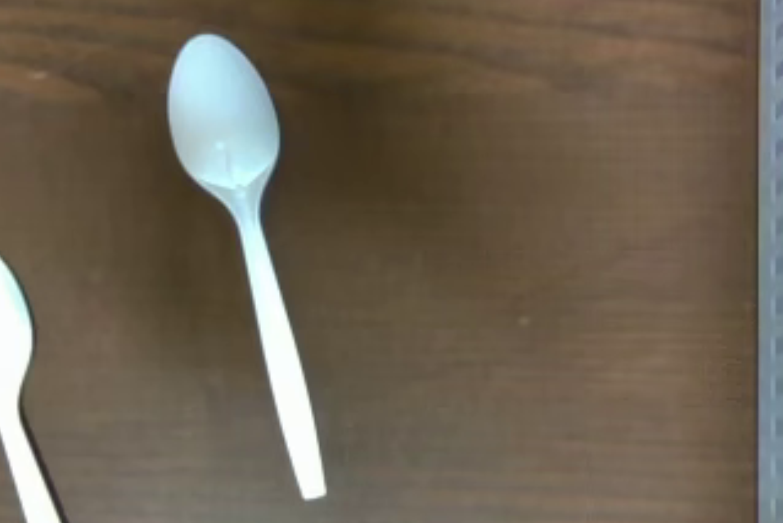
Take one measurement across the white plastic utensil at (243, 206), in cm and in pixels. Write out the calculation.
Actual size ≈ 16.9 cm
Endpoints: (201, 35), (316, 497)
Size in pixels = √((316 − 201)² + (497 − 35)²) = 476 px
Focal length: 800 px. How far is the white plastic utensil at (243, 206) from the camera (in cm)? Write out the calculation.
Distance = focal length × actual size ÷ size in pixels = 800 × 16.9 ÷ 476 = 28.4 cm
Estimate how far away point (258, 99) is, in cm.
28.1
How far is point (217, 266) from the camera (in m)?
0.28
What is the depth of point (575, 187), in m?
0.28
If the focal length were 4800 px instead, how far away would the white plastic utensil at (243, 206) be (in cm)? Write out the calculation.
Distance = focal length × actual size ÷ size in pixels = 4800 × 16.9 ÷ 476 = 170.4 cm
